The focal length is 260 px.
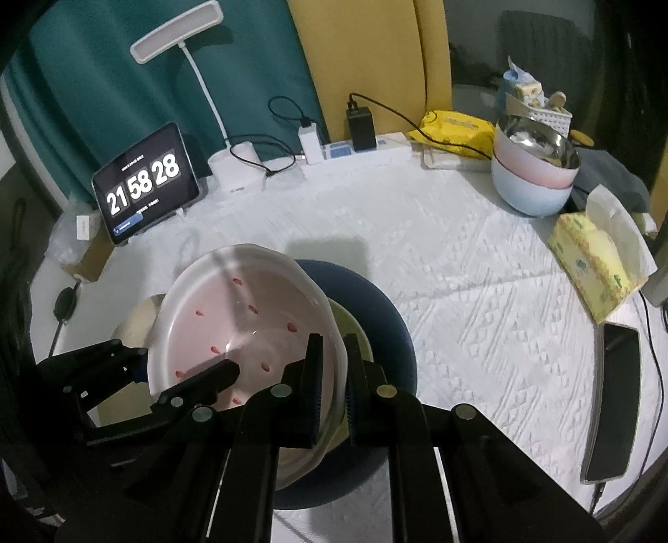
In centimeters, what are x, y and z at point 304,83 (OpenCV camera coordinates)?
(-4.3, -32.4, 35.0)

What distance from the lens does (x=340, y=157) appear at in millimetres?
375

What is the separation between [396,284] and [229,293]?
0.549ft

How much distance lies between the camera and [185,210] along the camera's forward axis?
419 millimetres

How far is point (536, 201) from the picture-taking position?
22.5 cm

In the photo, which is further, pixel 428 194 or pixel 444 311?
pixel 428 194

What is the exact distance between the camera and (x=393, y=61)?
0.283 m

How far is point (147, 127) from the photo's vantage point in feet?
1.157

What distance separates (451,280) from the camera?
24.1 centimetres

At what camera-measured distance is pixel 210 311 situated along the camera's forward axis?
144 millimetres

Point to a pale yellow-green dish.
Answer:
(350, 329)

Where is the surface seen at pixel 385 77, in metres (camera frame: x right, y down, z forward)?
(0.087, -0.307, 0.311)

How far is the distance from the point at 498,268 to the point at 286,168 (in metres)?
0.376

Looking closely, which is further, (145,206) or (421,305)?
(145,206)

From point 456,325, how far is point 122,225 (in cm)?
58.1

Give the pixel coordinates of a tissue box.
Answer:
(592, 259)

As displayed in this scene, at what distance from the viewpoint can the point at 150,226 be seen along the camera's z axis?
0.416 m

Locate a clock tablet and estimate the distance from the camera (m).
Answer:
(146, 179), 0.373 m

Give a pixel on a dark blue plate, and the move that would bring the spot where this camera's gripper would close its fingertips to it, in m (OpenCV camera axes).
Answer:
(388, 321), offset (0.031, -0.009, 0.009)

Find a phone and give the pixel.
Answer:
(614, 401)

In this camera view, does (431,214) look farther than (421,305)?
Yes

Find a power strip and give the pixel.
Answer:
[355, 154]

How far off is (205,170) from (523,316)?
600 mm
